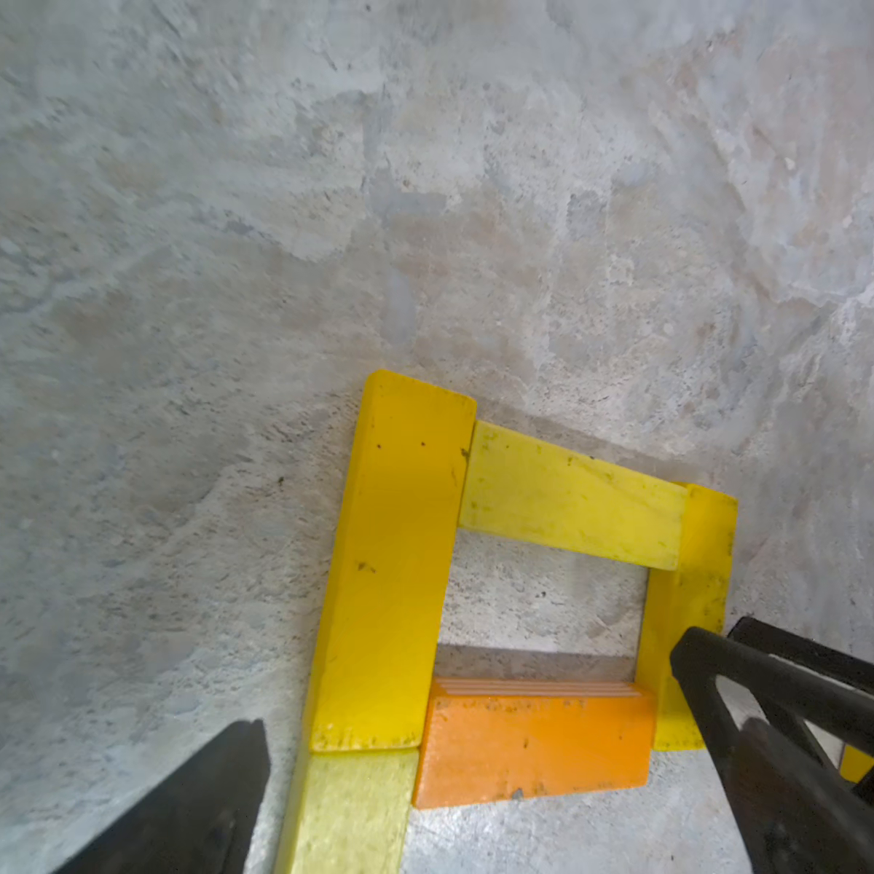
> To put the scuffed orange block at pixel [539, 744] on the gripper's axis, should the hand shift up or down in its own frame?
Down
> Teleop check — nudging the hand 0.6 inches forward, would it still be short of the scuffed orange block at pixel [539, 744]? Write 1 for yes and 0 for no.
1
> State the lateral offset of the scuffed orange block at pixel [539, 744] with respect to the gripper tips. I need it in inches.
Right by 0.5 inches
